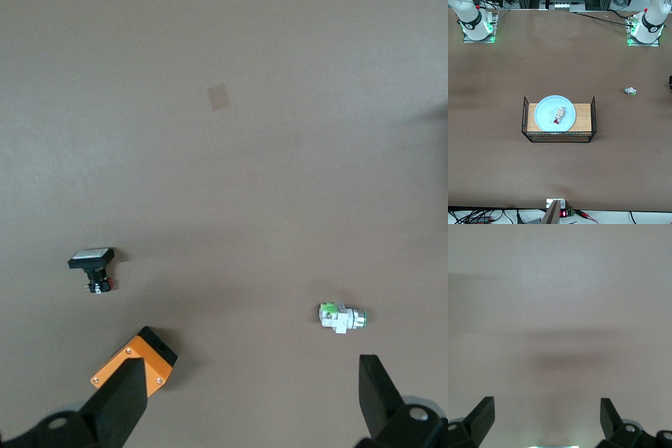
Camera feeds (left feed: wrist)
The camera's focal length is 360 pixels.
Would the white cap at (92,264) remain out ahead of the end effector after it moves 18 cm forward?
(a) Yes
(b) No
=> a
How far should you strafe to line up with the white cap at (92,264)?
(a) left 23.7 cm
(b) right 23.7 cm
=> a
